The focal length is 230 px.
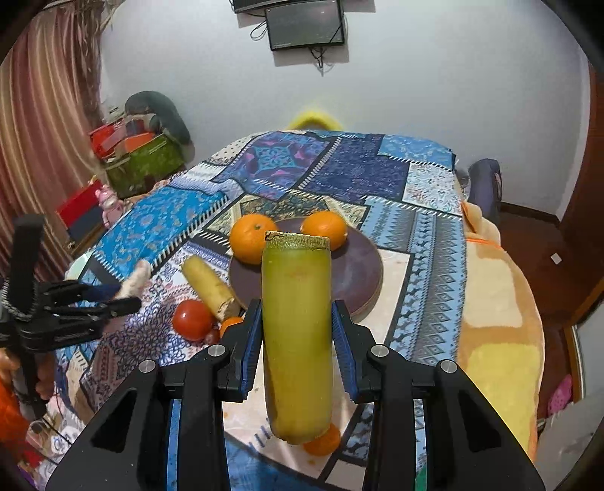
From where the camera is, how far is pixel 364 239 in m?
0.32

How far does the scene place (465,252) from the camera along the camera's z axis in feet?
0.92

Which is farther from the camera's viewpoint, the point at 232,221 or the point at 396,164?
the point at 396,164

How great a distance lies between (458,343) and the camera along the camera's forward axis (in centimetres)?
19.9

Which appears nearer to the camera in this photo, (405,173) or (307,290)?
(307,290)

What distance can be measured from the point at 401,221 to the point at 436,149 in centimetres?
27.9

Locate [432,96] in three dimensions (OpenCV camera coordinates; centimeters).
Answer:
(74.5, -83.8, 90.1)

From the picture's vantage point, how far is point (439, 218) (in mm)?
351

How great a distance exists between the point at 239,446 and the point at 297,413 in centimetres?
12.2

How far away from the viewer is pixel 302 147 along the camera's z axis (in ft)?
1.87

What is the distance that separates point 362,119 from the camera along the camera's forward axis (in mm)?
1132

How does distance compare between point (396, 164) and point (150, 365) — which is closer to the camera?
point (150, 365)

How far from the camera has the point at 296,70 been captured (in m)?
1.02

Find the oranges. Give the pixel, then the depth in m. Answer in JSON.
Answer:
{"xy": [249, 238], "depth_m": 0.280}

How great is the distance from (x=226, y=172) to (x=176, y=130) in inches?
47.63

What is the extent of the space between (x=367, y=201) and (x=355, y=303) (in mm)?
239

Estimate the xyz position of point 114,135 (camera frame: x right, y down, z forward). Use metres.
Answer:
(-1.219, -0.780, 1.082)

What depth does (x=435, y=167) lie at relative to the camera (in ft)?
1.41

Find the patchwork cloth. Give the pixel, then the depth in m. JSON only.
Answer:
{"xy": [378, 178], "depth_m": 0.456}

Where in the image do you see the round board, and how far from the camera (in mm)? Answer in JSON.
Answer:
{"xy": [355, 272], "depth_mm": 287}

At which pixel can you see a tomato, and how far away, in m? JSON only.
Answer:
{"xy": [193, 319], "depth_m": 0.225}
